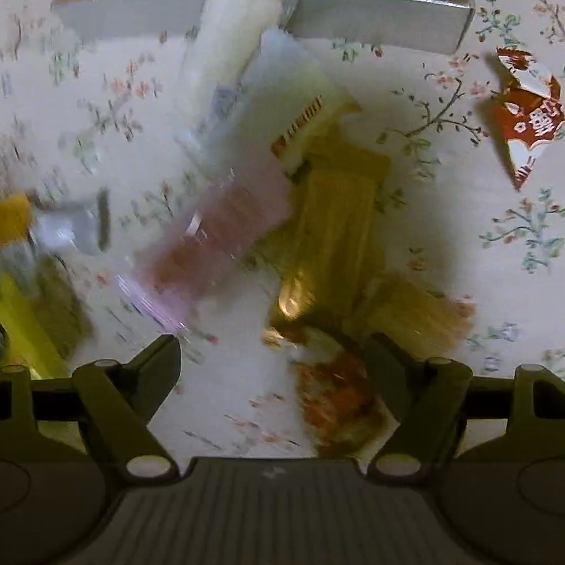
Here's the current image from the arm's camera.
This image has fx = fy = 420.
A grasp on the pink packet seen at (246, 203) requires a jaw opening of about 3.3 centimetres.
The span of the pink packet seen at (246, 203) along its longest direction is 10.0 centimetres.
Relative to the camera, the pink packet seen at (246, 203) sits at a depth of 19.5 centimetres.
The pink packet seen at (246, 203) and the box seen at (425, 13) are 13.4 centimetres apart.
